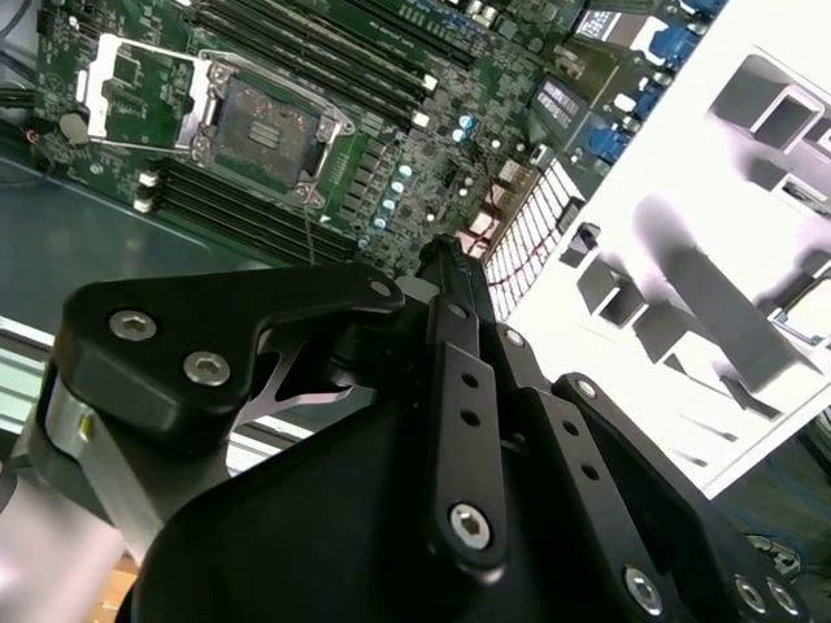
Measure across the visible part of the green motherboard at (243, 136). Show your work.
Real size: about 32.2 cm
Endpoints: (43, 136), (527, 136)
Size in the image = 527 - 43 = 484 px
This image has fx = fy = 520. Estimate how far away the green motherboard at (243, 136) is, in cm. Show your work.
Distance from the camera = focal length * real size / size in the image = 520 * 32.2 / 484 = 34.6 cm
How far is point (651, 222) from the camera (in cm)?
37.0
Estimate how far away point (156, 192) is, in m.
0.347
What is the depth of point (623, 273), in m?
0.391
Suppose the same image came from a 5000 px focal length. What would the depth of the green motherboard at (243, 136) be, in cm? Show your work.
Distance from the camera = focal length * real size / size in the image = 5000 * 32.2 / 484 = 332.6 cm
